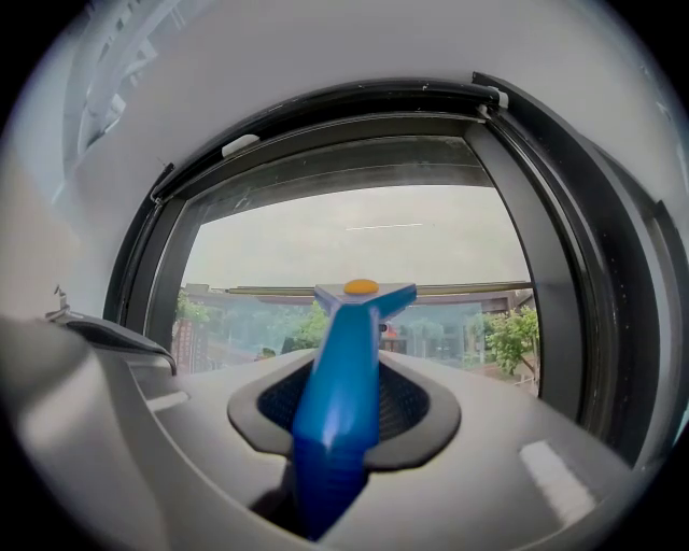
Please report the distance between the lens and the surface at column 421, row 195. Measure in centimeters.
20.6cm
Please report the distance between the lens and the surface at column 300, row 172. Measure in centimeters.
27.0cm
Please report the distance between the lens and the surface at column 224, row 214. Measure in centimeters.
30.1cm
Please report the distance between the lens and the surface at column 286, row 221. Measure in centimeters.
24.9cm
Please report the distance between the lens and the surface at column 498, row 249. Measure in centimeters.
16.1cm
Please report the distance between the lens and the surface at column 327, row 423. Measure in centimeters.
5.1cm
